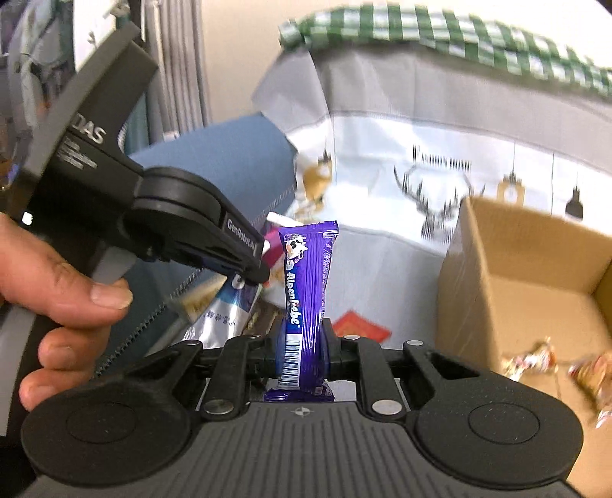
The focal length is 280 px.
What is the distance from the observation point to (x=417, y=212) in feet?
1.661

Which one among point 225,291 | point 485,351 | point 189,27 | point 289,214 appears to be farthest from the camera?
point 189,27

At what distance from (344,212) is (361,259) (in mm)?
124

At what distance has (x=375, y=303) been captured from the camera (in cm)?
32.7

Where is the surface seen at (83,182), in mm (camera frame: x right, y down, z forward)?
(-82, -28, 81)

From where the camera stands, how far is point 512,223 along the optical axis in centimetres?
27.1

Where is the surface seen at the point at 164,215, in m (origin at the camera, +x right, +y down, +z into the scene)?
(-0.055, -0.016, 0.104)

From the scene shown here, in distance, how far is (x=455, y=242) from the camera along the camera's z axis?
0.286 metres

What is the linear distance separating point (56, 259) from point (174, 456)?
3.69 inches

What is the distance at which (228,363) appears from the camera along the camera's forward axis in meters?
0.077

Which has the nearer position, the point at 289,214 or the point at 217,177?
the point at 217,177

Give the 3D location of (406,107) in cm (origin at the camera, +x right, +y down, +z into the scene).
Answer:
(20.2, -29.2, 48.1)

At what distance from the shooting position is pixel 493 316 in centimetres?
13.7

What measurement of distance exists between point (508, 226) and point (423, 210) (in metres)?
0.239

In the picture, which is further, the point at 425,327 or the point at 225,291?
the point at 425,327

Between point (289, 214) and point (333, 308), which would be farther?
point (289, 214)

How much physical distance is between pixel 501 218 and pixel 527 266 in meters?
0.085

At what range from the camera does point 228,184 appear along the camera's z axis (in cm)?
35.6

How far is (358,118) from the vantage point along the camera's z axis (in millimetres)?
510

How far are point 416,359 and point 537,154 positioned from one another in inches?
22.79

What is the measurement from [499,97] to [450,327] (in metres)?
0.480

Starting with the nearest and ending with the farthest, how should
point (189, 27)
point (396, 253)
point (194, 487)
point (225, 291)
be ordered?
1. point (194, 487)
2. point (225, 291)
3. point (396, 253)
4. point (189, 27)

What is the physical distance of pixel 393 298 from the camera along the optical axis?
33.1cm
